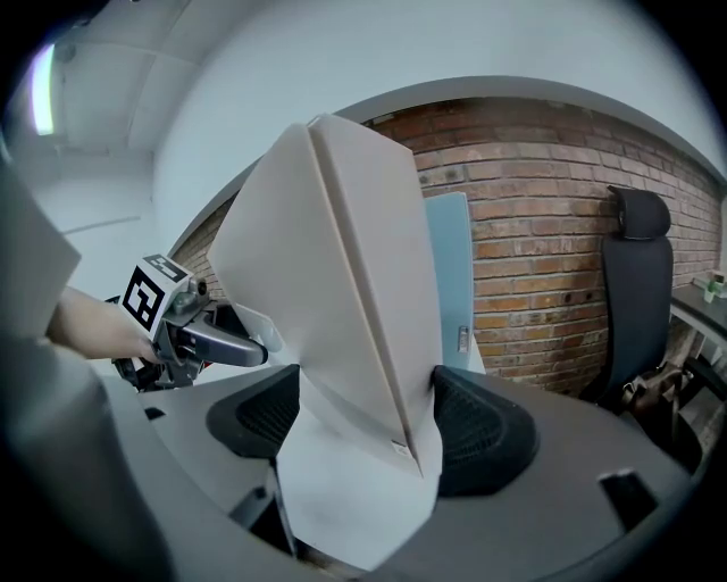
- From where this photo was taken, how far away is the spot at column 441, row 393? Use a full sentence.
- Looking through the camera, the spot at column 441, row 393 is about 72 millimeters away.
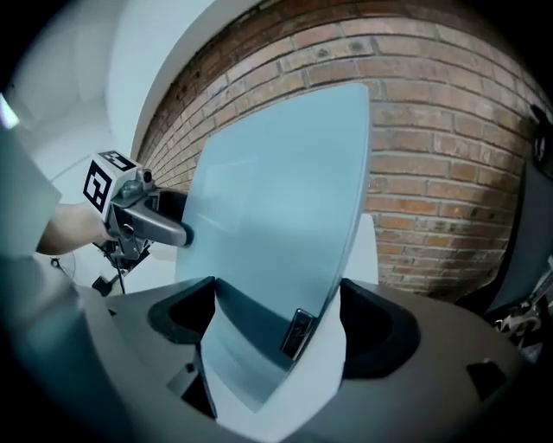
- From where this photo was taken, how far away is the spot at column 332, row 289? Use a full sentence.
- Looking through the camera, the spot at column 332, row 289 is about 63 millimeters away.
